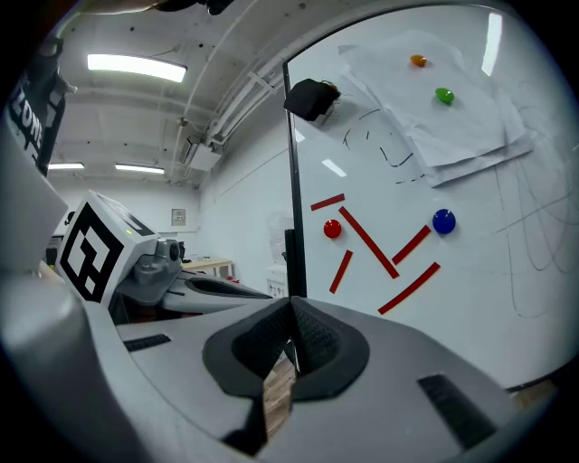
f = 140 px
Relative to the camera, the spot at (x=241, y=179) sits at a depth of 211.8cm.
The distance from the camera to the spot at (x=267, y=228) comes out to 167.5cm.
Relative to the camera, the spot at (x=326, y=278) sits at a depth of 22.6cm.
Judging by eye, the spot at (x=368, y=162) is 17.5cm from the camera.
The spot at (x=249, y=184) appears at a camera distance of 195.8cm.
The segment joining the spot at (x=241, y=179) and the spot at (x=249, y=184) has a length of 29.3cm.
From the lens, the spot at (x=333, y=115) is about 20.5cm away.
